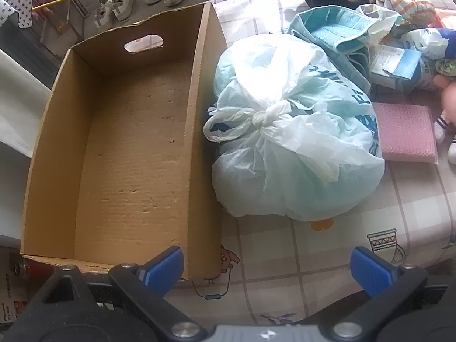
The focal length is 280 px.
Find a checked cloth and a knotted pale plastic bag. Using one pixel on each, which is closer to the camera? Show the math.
Checked cloth: pixel (430, 199), depth ≈ 33.8 cm
Knotted pale plastic bag: pixel (294, 133), depth ≈ 22.7 cm
Comparison: 22.7 < 33.8
Closer: knotted pale plastic bag
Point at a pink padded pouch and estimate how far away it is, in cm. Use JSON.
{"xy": [406, 131], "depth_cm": 33.9}
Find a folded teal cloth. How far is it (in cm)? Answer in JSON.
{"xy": [334, 30], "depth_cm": 32.0}
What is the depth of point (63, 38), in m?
1.134
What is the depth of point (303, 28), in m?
0.315
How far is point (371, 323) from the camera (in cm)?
6.3
